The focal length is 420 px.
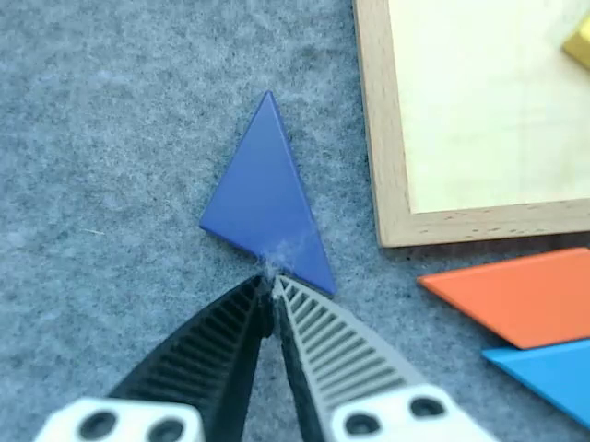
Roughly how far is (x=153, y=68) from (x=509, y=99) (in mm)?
111

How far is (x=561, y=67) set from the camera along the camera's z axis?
0.125 metres

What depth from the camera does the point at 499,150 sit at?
124 millimetres

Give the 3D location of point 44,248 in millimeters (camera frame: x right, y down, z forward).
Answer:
(-80, 8, 133)

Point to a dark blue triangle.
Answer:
(262, 198)

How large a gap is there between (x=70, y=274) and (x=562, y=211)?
0.148 m

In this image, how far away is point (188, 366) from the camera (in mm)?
87

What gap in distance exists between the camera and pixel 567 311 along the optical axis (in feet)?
0.367

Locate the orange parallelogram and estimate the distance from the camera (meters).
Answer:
[516,296], 0.113 meters

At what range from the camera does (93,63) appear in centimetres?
13.7

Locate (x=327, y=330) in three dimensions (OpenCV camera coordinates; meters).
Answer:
(0.007, 0.025, 0.096)

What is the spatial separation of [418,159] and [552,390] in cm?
7.3

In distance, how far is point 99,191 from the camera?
13.4cm

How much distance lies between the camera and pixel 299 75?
13.3cm

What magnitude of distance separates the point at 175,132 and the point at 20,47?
6.2 cm

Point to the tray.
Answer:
[388, 185]

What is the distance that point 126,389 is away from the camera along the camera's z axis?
80 millimetres
